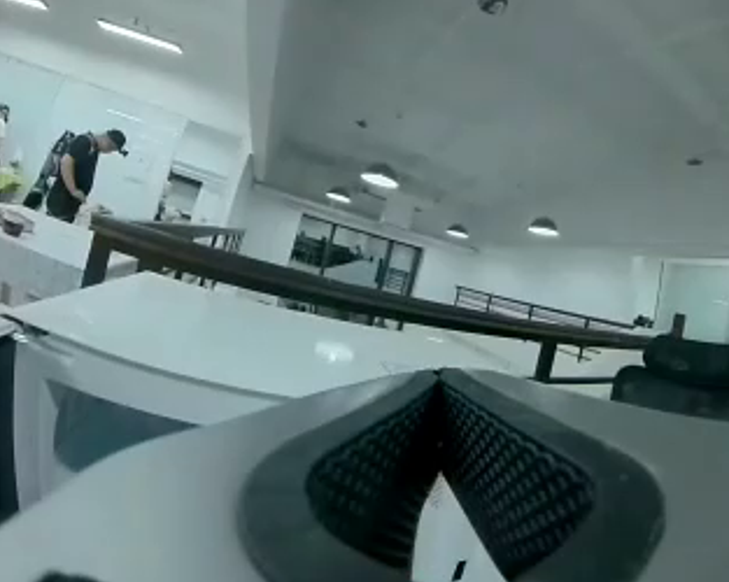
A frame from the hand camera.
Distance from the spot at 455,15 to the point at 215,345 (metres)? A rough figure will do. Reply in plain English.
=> Straight-line distance, the point at 215,345 to the spot at 455,15: 3.3 meters.
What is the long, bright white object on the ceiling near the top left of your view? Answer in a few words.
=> A long ceiling light
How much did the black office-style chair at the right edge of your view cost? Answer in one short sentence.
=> I can't tell its price from this photo.
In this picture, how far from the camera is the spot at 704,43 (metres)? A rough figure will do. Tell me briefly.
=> The spot at 704,43 sits 1.6 meters from the camera.
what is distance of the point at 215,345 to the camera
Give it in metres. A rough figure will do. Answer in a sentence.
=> The point at 215,345 has a depth from the camera of 0.3 meters.
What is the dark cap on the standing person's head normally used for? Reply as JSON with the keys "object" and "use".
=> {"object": "cap", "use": "covering the head and shading the eyes"}
